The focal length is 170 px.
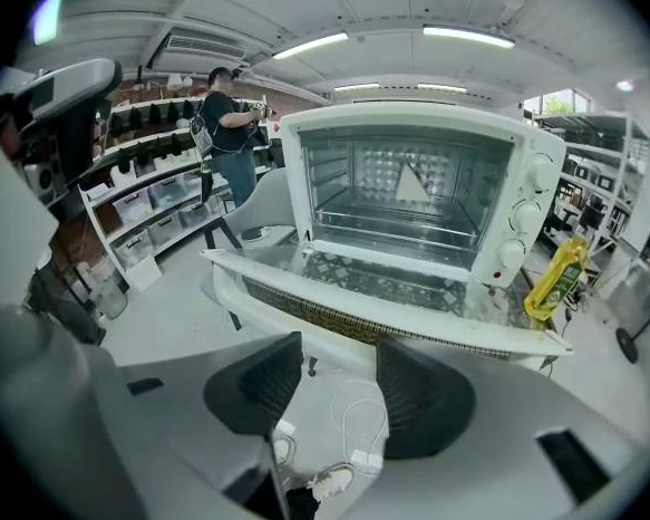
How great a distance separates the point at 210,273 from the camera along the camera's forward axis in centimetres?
71.9

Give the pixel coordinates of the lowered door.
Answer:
[381,292]

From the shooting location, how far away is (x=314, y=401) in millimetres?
651

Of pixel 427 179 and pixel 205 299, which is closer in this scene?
pixel 427 179

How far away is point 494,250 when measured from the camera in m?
0.19

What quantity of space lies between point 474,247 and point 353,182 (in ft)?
1.22

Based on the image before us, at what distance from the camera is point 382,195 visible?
0.46 metres

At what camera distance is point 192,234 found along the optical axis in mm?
2352

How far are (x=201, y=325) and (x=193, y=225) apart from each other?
177.0 cm

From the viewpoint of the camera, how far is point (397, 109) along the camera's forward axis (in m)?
0.15

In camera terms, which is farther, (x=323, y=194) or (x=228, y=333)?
(x=228, y=333)

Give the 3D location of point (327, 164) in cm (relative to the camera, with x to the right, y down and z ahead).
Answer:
(0.3, -21.0, 34.1)

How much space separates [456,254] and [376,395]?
2.391 feet

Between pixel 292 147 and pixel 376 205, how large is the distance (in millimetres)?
315

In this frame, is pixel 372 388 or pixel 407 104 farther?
pixel 372 388

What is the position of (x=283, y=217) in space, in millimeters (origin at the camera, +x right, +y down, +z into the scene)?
(-216, -222, 852)

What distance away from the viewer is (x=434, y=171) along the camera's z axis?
35.8cm

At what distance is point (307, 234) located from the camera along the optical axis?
35.7 cm
